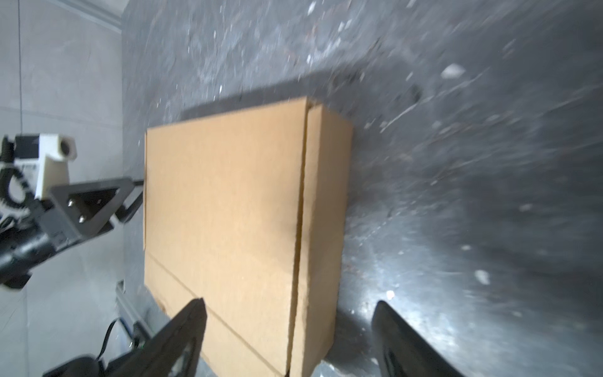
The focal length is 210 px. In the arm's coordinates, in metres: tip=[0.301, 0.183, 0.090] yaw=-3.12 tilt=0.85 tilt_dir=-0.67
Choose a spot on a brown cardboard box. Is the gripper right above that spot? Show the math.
Brown cardboard box: pixel (246, 179)
Spot straight below the gripper: (357, 265)
Offset right in the image ≈ -0.056 m
Offset up in the image ≈ 0.058 m
Image right, in the arm's axes = (cos(yaw), sin(yaw)) = (cos(-3.12), sin(-3.12)) = (-1.000, -0.022)
Image up, in the arm's axes = (-sin(yaw), cos(yaw)) = (0.022, -1.000)
Move = offset right · image right + offset up · image up = -0.056 · (-1.000, -0.022) + 0.058 · (0.022, -1.000) = (0.057, -0.057) m
Target = tip + move = (0.301, 0.183) + (0.057, -0.057) = (0.358, 0.126) m
Distance to move = √(0.057² + (-0.057)²) = 0.081 m
Lined up (within 0.02 m)? 0.081 ≥ 0.02, so no
